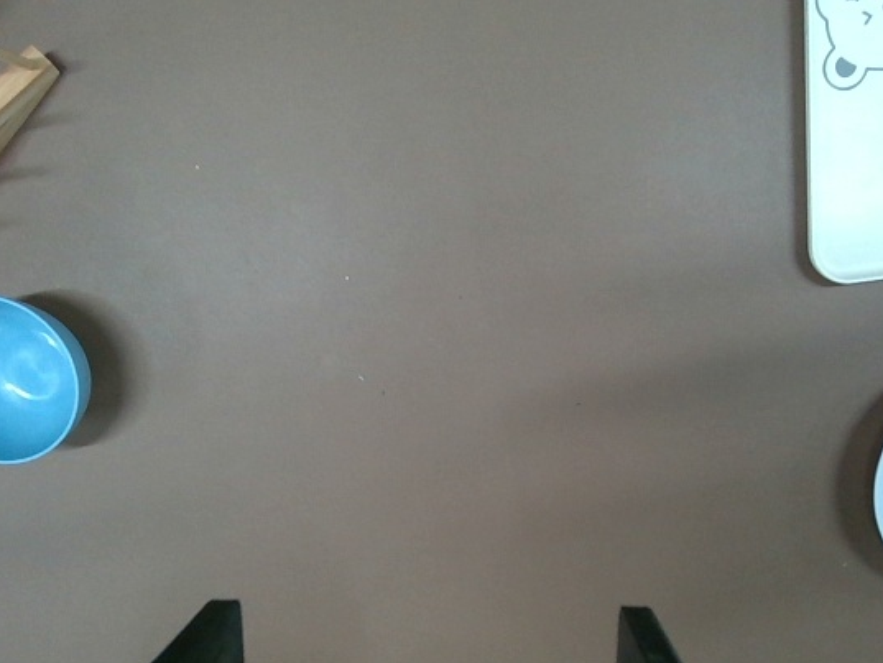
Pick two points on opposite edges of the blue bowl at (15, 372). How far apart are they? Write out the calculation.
Actual size ≈ 13.2 cm
Edges: (15, 301), (15, 463)
Size in the image = 463 − 301 = 162 px
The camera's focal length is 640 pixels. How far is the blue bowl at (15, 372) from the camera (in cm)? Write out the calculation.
Distance from the camera = focal length × actual size / size in the image = 640 × 13.2 / 162 = 52.1 cm
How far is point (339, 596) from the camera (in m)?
0.595
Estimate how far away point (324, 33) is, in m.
0.498
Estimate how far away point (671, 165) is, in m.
0.522
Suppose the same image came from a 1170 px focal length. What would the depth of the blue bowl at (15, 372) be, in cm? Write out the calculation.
Distance from the camera = focal length × actual size / size in the image = 1170 × 13.2 / 162 = 95.3 cm
